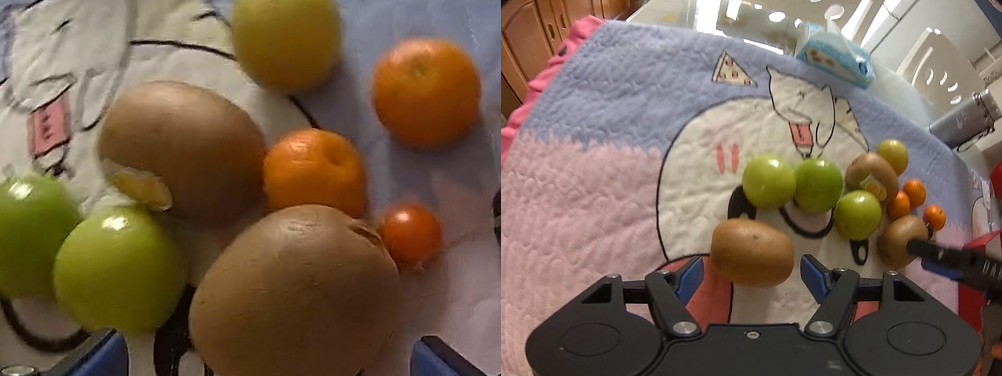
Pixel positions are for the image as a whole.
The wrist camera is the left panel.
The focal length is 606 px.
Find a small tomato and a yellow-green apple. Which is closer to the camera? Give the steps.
Small tomato: pixel (411, 234), depth ≈ 19.4 cm
Yellow-green apple: pixel (288, 28), depth ≈ 21.9 cm
Comparison: 19.4 < 21.9
Closer to the camera: small tomato
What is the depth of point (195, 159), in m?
0.21
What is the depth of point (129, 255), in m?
0.21
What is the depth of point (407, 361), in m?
0.19
